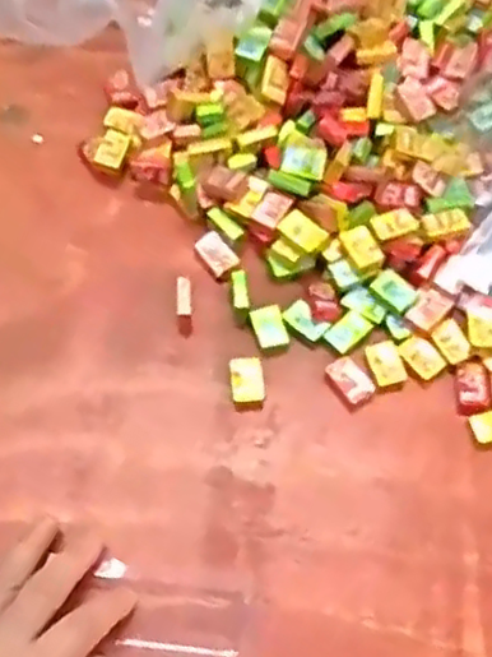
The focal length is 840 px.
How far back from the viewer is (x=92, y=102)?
0.560 m

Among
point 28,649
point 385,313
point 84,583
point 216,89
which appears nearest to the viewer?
point 28,649

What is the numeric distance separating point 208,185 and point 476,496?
0.763ft

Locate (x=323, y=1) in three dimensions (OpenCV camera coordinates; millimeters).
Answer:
(49, -202, 554)

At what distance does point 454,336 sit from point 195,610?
20.6 centimetres

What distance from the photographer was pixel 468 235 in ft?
1.629

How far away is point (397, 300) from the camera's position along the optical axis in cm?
48.1

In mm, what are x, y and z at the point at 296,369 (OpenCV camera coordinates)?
(28, 23, 471)

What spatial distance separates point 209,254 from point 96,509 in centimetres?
16.6

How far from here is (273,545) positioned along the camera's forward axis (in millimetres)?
419

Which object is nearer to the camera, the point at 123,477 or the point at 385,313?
the point at 123,477

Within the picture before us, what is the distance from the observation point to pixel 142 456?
0.441 m

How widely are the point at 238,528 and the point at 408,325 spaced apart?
149 mm

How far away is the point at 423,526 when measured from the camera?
42.7 centimetres

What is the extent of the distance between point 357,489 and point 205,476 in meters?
0.080

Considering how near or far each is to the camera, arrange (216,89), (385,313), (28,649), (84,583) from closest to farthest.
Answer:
1. (28,649)
2. (84,583)
3. (385,313)
4. (216,89)

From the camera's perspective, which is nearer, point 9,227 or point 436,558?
point 436,558

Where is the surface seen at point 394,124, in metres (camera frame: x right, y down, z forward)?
(0.092, -0.124, 0.534)

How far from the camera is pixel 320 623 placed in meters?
0.399

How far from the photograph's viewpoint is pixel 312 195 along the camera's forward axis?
0.501m

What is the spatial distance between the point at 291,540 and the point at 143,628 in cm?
8.5

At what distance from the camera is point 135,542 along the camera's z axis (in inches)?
16.37

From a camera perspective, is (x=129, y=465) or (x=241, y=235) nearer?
(x=129, y=465)
